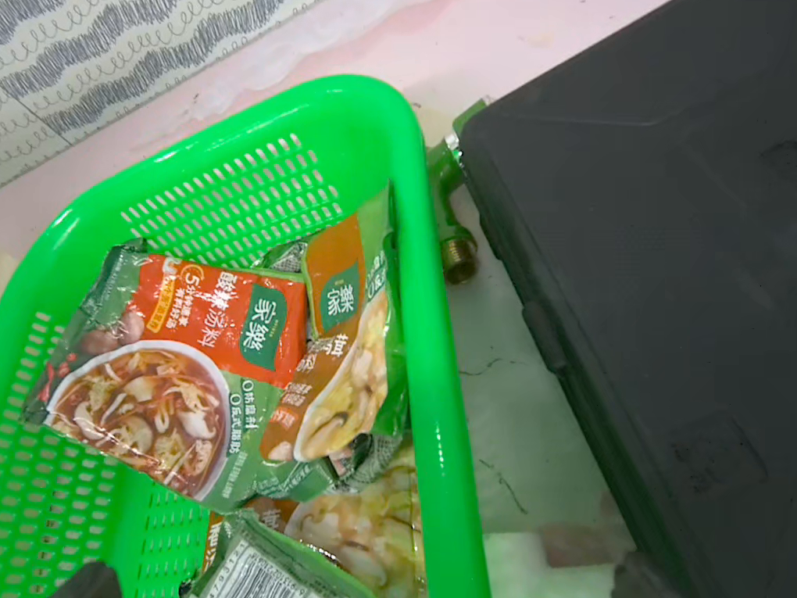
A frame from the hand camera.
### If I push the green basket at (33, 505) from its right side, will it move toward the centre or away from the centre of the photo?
away from the centre

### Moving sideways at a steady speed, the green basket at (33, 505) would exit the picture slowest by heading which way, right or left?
right

